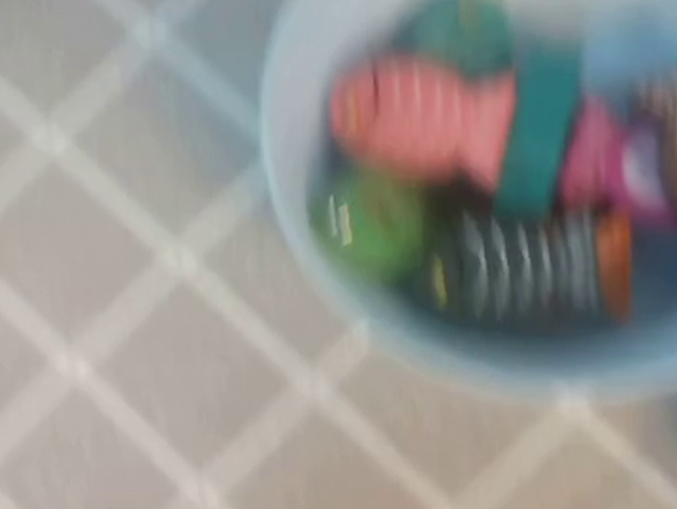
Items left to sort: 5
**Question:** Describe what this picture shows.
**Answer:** A blurry view from above of a pale blue round container holding several colourful objects, set on a beige surface with a pale lattice pattern.

**Question:** Could you check if point 300,249 is closer to the camera than 20 inches? Write 1 for yes and 0 for no.
**Answer:** 1

**Question:** Say the depth of point 161,293. In inches, please.
**Answer:** approximately 11.0 inches

**Question:** What's the depth to the bowl at 330,46? In inches, please.
**Answer:** approximately 9.8 inches

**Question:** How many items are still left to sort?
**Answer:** There are 5 items left to sort.

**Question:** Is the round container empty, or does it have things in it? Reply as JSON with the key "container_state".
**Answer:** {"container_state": "has things in it"}

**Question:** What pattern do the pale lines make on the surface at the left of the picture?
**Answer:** A diagonal crisscross lattice

**Question:** For the log: distance between point 161,293 and point 55,413? In inches, please.
**Answer:** approximately 1.6 inches

